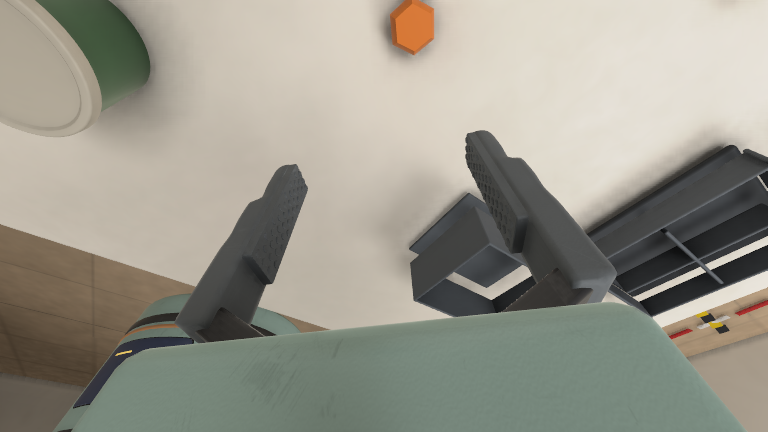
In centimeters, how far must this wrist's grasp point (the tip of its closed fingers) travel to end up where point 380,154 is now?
14.9

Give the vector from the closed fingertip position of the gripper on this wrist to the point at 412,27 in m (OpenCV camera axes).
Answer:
(0.021, -0.107, 0.058)

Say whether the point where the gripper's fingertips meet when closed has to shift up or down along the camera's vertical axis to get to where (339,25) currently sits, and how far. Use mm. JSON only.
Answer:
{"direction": "up", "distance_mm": 121}

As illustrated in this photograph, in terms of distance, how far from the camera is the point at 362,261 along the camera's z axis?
0.382m

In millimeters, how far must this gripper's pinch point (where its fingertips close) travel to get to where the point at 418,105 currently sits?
140

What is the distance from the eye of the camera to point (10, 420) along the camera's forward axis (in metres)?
2.403

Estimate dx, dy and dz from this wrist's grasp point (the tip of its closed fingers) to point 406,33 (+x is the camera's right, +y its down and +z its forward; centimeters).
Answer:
(1.7, -10.4, 6.0)

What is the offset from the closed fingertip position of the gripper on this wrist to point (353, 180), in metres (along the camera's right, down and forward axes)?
(-0.032, -0.013, 0.164)

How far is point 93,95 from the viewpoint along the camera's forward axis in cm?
17.2

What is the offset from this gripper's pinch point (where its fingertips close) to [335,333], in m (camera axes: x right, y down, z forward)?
(-0.007, 0.045, -0.089)

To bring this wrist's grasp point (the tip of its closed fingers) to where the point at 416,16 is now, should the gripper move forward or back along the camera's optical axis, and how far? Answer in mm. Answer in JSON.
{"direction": "forward", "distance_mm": 54}

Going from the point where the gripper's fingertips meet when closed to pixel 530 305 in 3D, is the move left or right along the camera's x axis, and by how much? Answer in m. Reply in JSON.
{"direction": "right", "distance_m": 0.033}

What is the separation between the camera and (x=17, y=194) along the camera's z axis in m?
0.310

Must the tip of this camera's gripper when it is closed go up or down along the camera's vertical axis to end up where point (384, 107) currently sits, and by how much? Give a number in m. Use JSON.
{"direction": "up", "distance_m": 0.073}

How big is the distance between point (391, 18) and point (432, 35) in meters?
0.032

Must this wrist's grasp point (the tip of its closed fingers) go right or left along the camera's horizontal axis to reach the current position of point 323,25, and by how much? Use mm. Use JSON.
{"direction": "left", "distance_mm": 45}

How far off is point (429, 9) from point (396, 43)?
0.030 meters

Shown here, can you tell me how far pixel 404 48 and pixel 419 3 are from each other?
0.028 m

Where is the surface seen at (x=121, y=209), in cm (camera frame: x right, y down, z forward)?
(-31.4, -0.8, 32.4)

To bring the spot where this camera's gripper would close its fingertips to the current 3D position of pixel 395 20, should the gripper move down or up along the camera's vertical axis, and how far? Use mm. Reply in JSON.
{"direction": "up", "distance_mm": 110}
